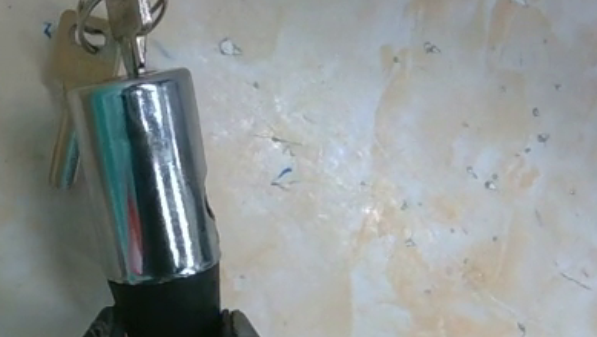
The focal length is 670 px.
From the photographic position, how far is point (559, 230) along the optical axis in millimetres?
206

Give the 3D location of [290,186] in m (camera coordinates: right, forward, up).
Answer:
(-0.003, 0.177, -0.005)

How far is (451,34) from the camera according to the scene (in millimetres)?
196

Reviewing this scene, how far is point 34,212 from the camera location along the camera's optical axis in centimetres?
15.2

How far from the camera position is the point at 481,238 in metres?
0.197

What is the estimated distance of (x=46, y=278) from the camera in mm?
153

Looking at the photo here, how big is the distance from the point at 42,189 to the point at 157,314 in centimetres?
4.9

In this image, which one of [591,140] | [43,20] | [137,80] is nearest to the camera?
[137,80]

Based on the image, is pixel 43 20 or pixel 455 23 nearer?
pixel 43 20

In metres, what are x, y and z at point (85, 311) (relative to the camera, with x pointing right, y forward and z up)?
(-0.053, 0.156, -0.035)

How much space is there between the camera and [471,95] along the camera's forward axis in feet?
0.647

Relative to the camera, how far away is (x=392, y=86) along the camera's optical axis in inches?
7.42

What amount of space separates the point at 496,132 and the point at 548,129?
17mm

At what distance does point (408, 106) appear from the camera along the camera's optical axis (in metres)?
0.190

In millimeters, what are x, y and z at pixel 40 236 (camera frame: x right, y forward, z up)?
(-62, 153, -16)

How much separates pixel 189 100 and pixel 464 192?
0.095 meters

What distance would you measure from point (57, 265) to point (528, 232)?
0.132 m

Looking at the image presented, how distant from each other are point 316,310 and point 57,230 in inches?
2.81

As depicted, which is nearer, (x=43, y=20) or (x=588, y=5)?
(x=43, y=20)

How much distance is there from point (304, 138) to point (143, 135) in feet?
0.204

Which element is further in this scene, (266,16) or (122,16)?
(266,16)

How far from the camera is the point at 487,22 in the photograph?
7.86 inches

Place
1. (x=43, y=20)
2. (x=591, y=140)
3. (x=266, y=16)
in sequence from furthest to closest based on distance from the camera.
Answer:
(x=591, y=140) > (x=266, y=16) > (x=43, y=20)
